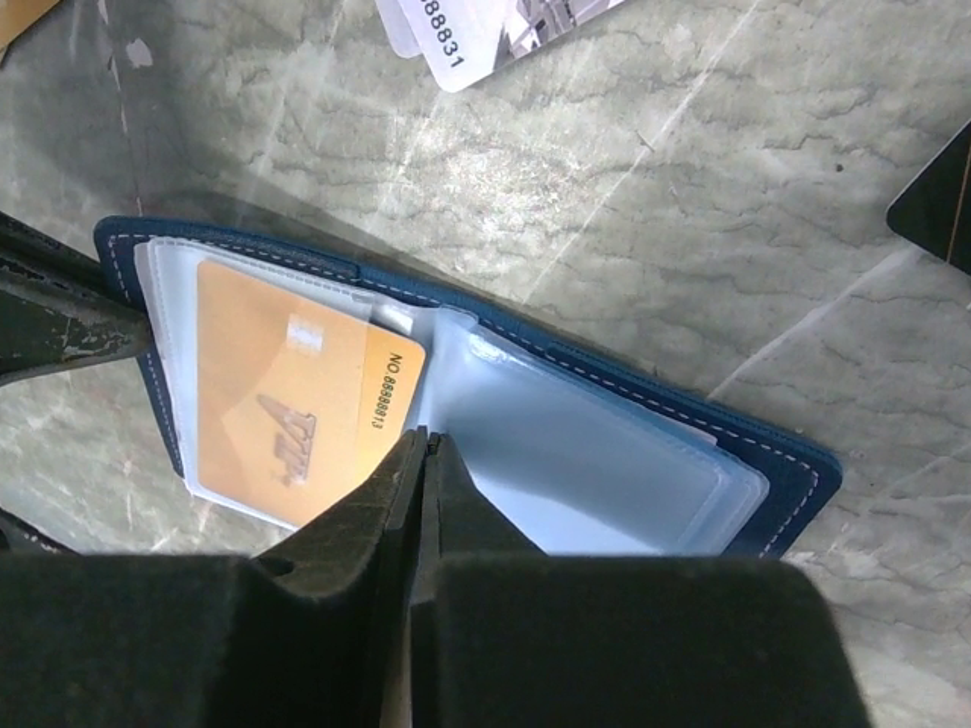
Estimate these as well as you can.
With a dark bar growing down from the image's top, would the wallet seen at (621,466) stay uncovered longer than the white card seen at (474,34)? yes
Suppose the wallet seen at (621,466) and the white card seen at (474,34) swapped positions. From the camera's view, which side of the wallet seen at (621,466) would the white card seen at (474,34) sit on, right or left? right
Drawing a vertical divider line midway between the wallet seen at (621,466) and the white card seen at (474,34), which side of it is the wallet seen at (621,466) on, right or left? right
